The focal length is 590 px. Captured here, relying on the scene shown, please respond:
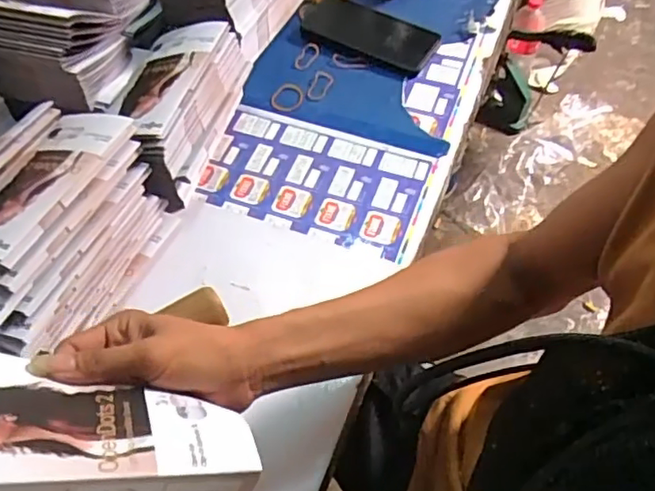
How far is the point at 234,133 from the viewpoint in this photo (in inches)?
26.99

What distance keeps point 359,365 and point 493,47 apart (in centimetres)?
49.3

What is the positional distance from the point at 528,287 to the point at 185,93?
36.8 centimetres

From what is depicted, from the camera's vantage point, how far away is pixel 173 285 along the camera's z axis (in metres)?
0.561

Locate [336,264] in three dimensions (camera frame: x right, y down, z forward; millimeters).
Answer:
(8, 19, 584)

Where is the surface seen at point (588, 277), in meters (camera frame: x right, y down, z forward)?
(0.190, 0.024, 0.440)

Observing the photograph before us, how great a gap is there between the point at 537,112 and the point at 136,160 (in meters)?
1.431

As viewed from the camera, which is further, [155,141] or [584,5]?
[584,5]

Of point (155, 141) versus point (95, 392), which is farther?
point (155, 141)

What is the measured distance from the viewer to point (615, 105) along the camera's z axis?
5.710ft

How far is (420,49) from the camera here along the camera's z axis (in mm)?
742

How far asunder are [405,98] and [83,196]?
1.241 ft

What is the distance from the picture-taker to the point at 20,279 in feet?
1.532

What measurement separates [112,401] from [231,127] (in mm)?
428

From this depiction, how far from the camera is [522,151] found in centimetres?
165.2

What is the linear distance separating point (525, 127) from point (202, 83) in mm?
1311

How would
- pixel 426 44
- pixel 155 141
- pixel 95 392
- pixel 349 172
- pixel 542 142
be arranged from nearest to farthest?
pixel 95 392 < pixel 155 141 < pixel 349 172 < pixel 426 44 < pixel 542 142

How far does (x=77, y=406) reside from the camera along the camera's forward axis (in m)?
0.327

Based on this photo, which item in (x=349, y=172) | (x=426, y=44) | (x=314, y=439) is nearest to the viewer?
(x=314, y=439)

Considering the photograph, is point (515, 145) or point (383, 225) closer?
point (383, 225)

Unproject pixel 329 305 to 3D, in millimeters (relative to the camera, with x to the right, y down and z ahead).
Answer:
(1, 43, 427)

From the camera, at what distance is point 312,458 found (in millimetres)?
482

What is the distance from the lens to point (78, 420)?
311 mm
